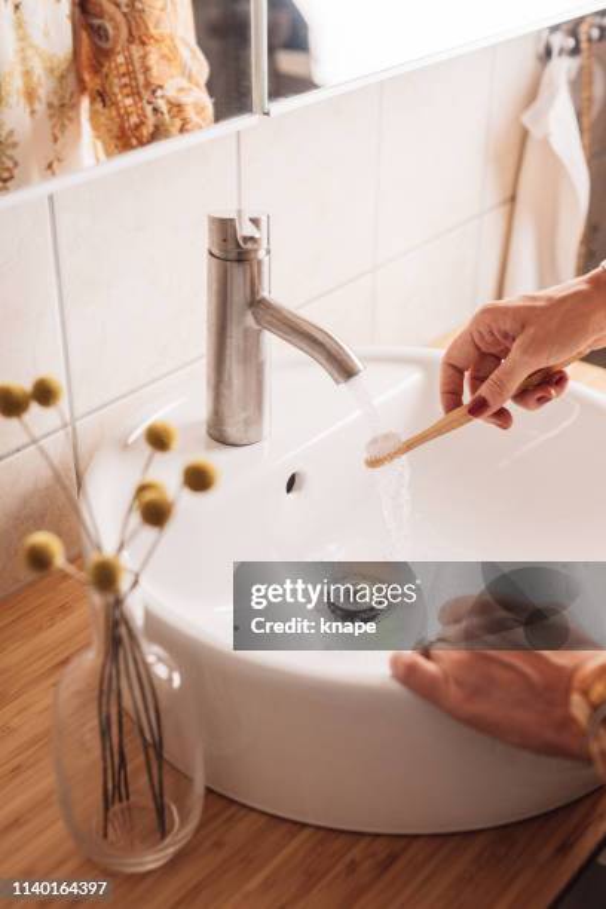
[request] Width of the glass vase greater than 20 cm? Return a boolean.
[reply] False
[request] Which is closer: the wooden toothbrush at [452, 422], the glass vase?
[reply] The glass vase
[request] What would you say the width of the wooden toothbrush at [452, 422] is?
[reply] About 1.1 cm
